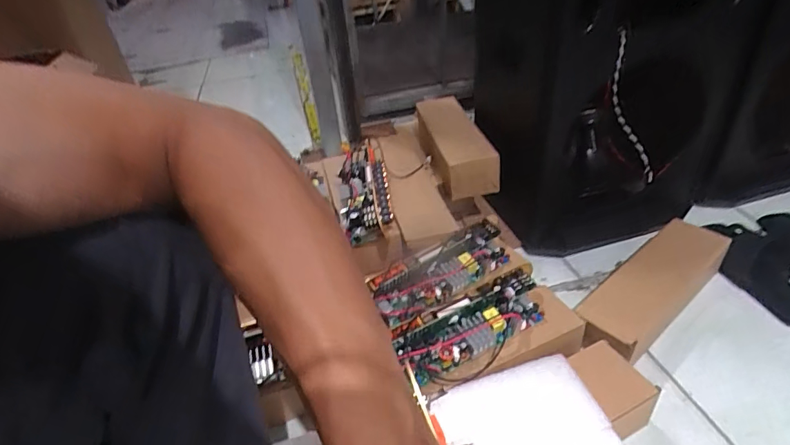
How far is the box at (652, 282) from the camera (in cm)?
71.9
